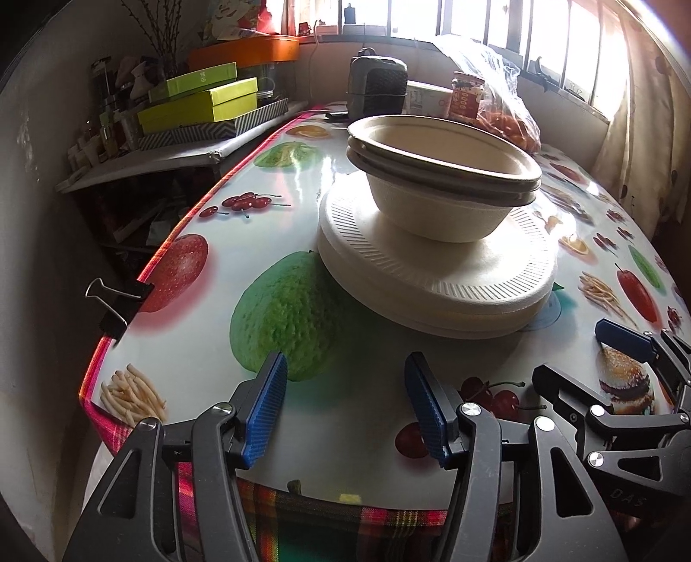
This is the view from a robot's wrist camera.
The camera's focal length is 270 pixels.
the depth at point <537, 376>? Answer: 11.0 centimetres
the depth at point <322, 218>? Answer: 16.5 centimetres
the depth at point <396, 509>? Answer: 8.3 centimetres
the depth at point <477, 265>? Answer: 15.0 centimetres
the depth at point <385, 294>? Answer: 13.0 centimetres
